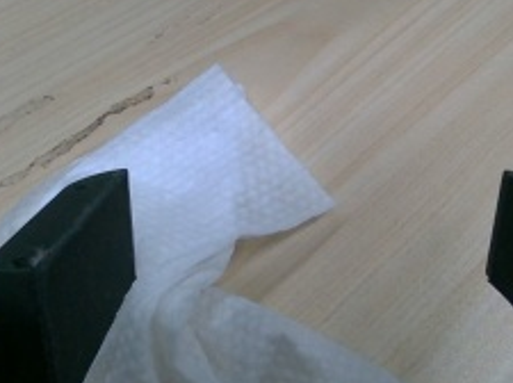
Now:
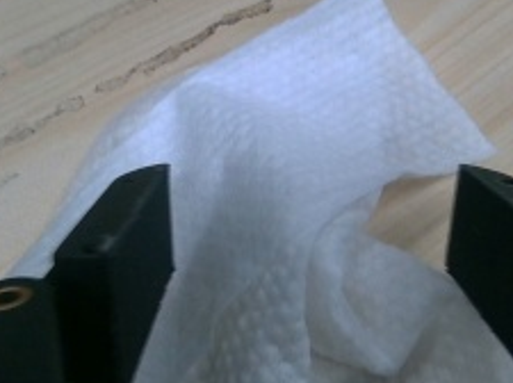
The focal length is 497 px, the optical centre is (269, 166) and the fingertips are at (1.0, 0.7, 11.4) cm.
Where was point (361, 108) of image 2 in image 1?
[218, 179]
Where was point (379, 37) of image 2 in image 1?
[235, 115]
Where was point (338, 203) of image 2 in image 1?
[179, 269]
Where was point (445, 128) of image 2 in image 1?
[292, 189]
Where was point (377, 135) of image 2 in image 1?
[230, 202]
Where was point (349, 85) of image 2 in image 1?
[210, 160]
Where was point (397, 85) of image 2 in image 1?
[251, 155]
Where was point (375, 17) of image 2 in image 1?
[229, 98]
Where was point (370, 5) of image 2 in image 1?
[223, 89]
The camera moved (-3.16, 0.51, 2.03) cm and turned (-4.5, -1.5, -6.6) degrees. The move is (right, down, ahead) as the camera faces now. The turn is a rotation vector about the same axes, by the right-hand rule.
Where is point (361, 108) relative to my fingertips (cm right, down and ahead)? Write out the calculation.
In image 1: (218, 179)
Lens distortion: small
With the camera's turn undone = (218, 179) rotated by (4.5, 1.5, 6.6) degrees = (232, 135)
Shift in x = 232 - 361 = -129 px
Pixels from centre = 232 - 269 = -37 px
Depth = (focal length * move right - pixels from centre * move ahead) / shift = (497 * (-3.16) - (-37) * 2.03) / (-129) = (-1570.52 - (-75.11)) / (-129) = -1495.41 / (-129) = 11.6 cm
Right of the camera = (x - centre x) * depth / focal length = (361 - 269) * 11.6 / 497 = 2.1 cm
Down from the camera = (y - centre y) * depth / focal length = (108 - 166) * 11.6 / 497 = -1.4 cm
From the fingertips = (right, down, depth) - fingertips = (2.1, -1.4, 11.6) - (1.0, 0.7, 11.4) = (1.1, -2.1, 0.2) cm
Between the fingers? no
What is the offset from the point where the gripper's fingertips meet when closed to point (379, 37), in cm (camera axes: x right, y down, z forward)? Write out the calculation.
In image 1: (235, 115)
Lens distortion: small
With the camera's turn undone = (235, 115) rotated by (4.5, 1.5, 6.6) degrees = (256, 72)
Shift in x = 256 - 379 = -123 px
Pixels from centre = 256 - 269 = -13 px
Depth = (focal length * move right - pixels from centre * move ahead) / shift = (497 * (-3.16) - (-13) * 2.03) / (-123) = (-1570.52 - (-26.39)) / (-123) = -1544.13 / (-123) = 12.6 cm
Right of the camera = (x - centre x) * depth / focal length = (379 - 269) * 12.6 / 497 = 2.8 cm
Down from the camera = (y - centre y) * depth / focal length = (37 - 166) * 12.6 / 497 = -3.3 cm
From the fingertips = (right, down, depth) - fingertips = (2.8, -3.3, 12.6) - (1.0, 0.7, 11.4) = (1.8, -4.0, 1.2) cm
Between the fingers? no
